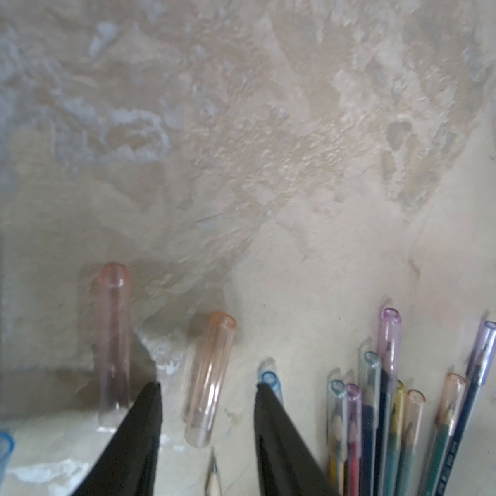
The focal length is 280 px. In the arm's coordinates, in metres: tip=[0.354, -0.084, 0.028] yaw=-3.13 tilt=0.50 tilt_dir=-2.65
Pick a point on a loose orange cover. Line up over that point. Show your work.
Loose orange cover: pixel (213, 365)
Where the gripper would land: (199, 377)
Error right in the picture ≈ 0.006 m
Error up in the picture ≈ 0.004 m
Picture right, in the arm's axes = (cos(yaw), sin(yaw)) = (cos(-3.13), sin(-3.13)) = (-1.000, -0.012)
Picture up, in the arm's axes = (-sin(yaw), cos(yaw)) = (0.012, -1.000)
Move = error right × picture right + error up × picture up = 0.006 × (-1.000, -0.012) + 0.004 × (0.012, -1.000) = (-0.006, -0.004) m
Goal = tip + move = (0.354, -0.084) + (-0.006, -0.004) = (0.348, -0.088) m
Length of the move = √((-0.006)² + (-0.004)²) = 0.007 m
Lined up before the move (within 0.02 m)? 0.007 < 0.02, so yes
